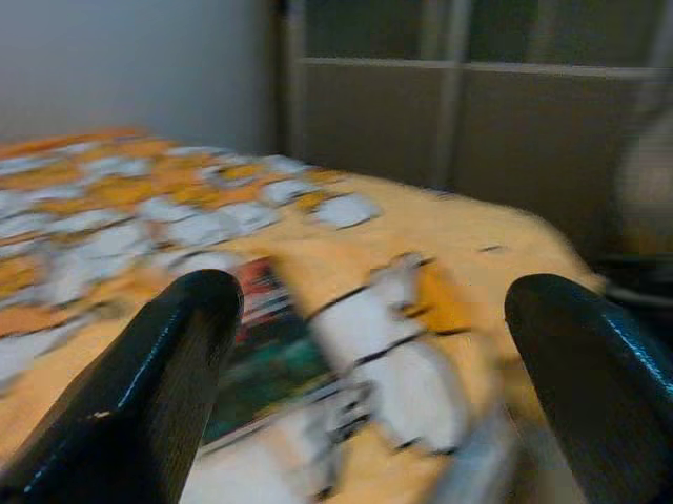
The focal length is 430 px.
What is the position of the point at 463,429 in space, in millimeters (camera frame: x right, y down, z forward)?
(94, 136, 324)

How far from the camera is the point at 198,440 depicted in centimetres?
8.1

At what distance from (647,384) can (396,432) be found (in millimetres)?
302

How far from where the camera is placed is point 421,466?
0.312 metres

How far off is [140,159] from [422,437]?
3.063ft

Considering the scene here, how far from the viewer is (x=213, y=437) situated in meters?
0.341

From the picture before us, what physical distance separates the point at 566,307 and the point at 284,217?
65.4 cm

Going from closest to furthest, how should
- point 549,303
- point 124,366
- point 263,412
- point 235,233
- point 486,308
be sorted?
point 124,366 < point 549,303 < point 263,412 < point 486,308 < point 235,233

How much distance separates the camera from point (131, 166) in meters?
0.958

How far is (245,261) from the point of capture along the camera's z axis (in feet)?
1.660

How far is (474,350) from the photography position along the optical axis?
0.374 meters

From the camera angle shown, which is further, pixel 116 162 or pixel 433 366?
pixel 116 162

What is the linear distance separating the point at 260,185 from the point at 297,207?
5.48 inches

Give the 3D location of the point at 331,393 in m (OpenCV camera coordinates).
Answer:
(-0.007, 0.122, 0.369)

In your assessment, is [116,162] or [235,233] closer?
[235,233]

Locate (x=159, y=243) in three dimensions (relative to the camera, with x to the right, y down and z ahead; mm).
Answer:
(-269, -14, 636)

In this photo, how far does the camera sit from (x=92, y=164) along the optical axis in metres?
0.962

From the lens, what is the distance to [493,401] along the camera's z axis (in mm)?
341

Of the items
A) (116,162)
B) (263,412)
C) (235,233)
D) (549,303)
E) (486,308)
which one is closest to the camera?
(549,303)

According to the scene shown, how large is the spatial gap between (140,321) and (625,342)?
0.080m

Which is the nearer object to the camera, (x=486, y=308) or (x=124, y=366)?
(x=124, y=366)

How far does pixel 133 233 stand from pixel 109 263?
0.312ft

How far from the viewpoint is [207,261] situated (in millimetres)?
504
